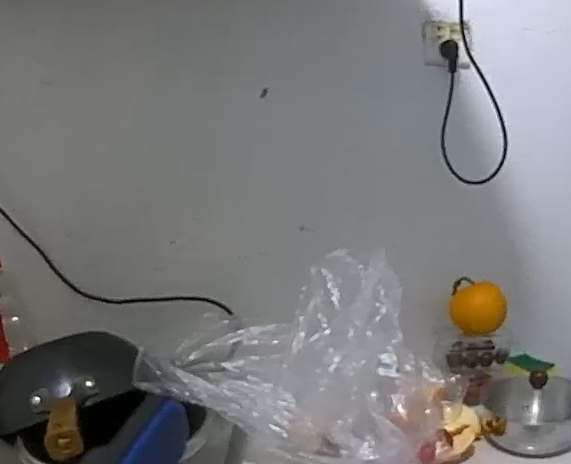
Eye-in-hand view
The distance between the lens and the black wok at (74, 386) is 0.534 m.
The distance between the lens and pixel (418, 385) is 0.564 m.
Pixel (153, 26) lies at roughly 0.781 m from the camera.
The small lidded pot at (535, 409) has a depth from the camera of 0.531 m.
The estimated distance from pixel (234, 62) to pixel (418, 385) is 0.603 m.
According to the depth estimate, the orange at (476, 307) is 0.696 m from the camera.
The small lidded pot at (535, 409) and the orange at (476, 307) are 0.205 m apart.
